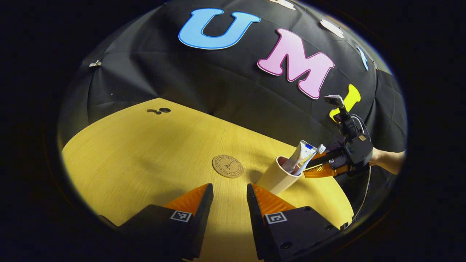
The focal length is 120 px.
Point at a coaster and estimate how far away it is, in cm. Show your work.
Pixel: (228, 166)
Edges: (212, 160), (243, 172)
Size in pixels = √((243 − 212)² + (172 − 160)²) = 33 px
True size ≈ 9.0 cm
Distance from the camera = focal length × true size ÷ size in pixels = 120 × 9.0 ÷ 33 = 32.7 cm
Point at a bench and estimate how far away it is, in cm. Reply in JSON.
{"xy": [145, 153], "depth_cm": 21.7}
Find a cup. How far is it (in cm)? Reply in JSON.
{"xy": [278, 178], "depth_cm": 21.7}
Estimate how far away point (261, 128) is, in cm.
59.4
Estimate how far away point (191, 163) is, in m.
0.258
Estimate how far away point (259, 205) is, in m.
0.092
